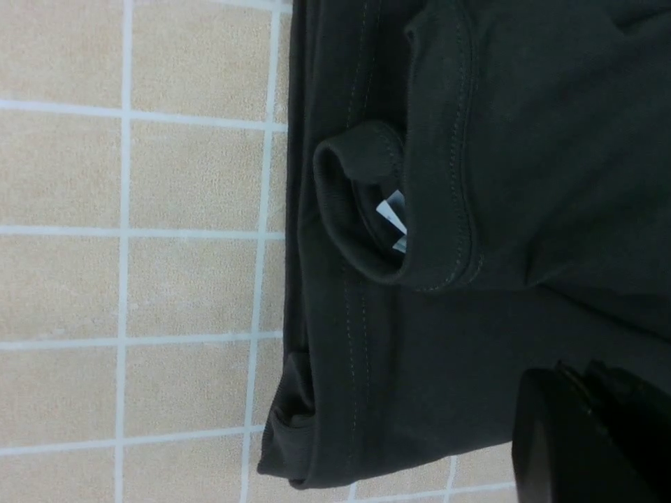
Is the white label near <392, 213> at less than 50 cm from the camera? Yep.
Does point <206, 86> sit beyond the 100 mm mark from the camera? Yep.
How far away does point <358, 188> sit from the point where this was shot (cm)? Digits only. 21.9
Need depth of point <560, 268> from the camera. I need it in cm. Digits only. 21.7
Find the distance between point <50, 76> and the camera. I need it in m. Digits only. 0.197
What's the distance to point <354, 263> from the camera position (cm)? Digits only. 21.4
